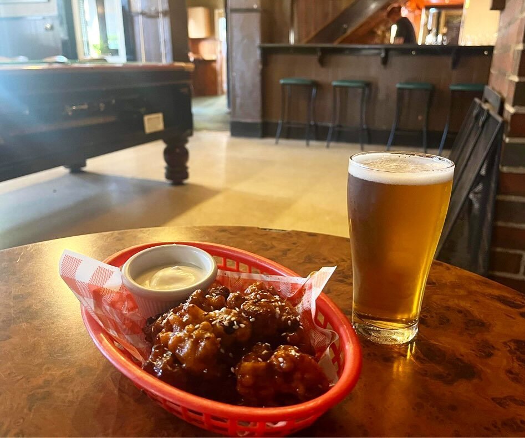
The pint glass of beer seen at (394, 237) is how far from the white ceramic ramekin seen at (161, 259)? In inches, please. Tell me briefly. Roughly 7.0 inches in a straight line.
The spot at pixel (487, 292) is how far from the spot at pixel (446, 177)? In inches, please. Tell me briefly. Roughly 5.4 inches in a straight line.
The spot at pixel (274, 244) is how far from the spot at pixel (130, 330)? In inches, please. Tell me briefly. Roughly 8.2 inches in a straight line.
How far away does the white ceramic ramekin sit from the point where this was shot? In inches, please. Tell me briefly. 21.0 inches, roughly.
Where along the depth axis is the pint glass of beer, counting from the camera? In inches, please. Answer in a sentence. The camera is 19.3 inches from the pint glass of beer.
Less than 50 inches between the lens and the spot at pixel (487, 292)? yep
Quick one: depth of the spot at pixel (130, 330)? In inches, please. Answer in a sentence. It's 19.2 inches away.
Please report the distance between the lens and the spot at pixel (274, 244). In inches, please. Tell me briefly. About 26.0 inches.
